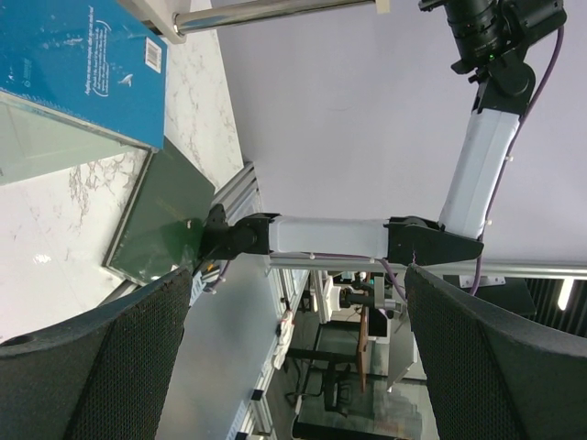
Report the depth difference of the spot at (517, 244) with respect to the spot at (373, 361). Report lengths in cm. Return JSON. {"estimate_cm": -356.3}
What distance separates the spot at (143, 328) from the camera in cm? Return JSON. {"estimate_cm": 10.1}
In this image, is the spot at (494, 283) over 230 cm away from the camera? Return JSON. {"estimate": false}
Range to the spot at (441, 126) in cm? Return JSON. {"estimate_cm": 75.7}
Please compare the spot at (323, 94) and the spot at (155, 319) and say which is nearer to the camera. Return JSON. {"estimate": "spot at (155, 319)"}
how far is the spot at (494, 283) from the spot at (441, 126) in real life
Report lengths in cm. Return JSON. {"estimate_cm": 48.3}
